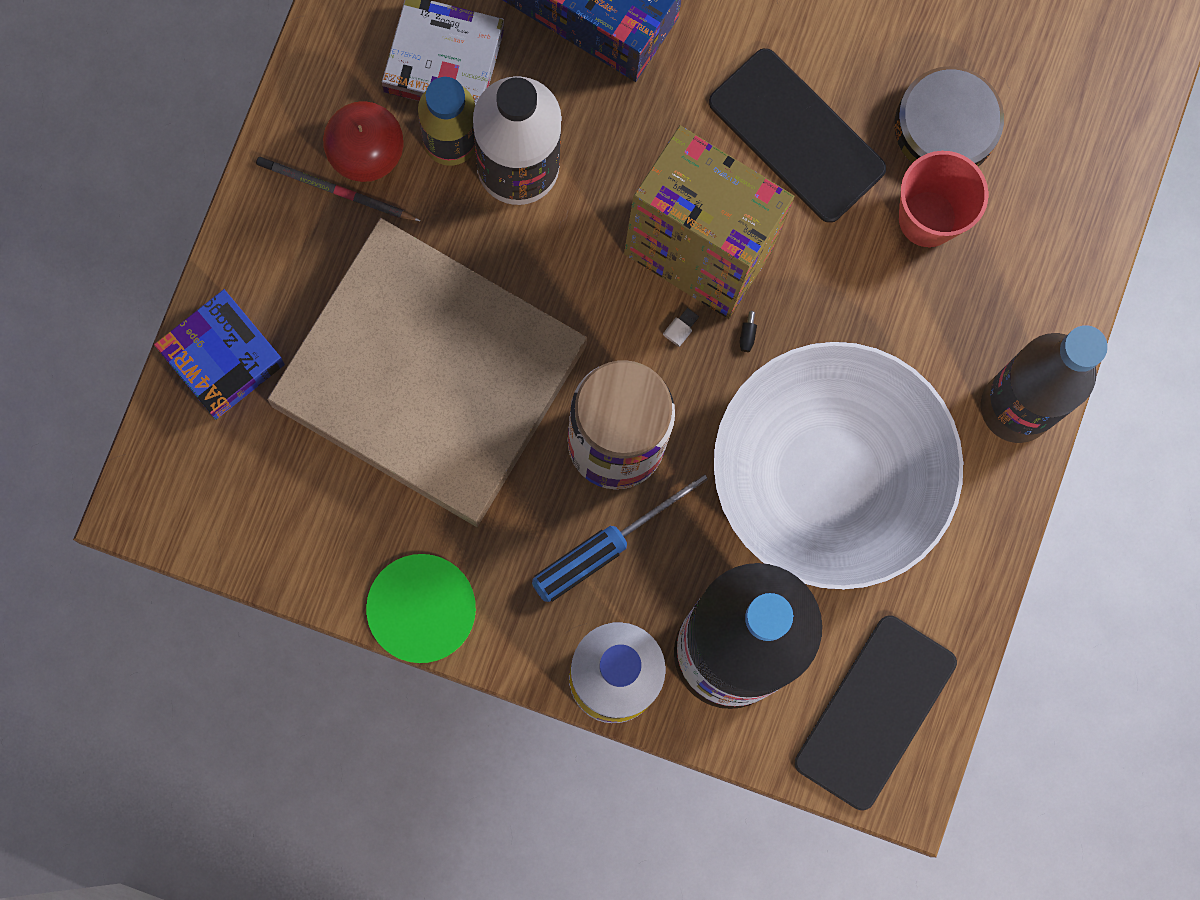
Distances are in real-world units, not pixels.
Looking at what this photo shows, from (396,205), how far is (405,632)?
347 mm

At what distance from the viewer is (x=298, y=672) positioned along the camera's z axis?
2.701m

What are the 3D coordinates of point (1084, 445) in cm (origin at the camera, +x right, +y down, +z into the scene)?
(58.8, -0.5, 277.5)

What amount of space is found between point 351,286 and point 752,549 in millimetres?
378

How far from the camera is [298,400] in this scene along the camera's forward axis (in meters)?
1.785

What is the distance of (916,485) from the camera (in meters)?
1.807

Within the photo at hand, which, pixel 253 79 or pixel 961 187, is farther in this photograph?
pixel 253 79

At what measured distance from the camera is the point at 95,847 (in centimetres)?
266.1

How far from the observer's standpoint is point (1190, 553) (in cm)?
275.7

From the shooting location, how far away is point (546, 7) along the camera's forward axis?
6.018ft

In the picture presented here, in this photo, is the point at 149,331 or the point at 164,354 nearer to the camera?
the point at 164,354

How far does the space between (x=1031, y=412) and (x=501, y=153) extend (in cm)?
44.5

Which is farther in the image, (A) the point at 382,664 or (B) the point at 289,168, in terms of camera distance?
(A) the point at 382,664

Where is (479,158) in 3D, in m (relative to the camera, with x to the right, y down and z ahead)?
(-0.094, -0.228, 1.788)

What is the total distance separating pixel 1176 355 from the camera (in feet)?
9.175

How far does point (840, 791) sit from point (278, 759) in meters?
1.073

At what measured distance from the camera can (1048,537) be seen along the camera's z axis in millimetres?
2755
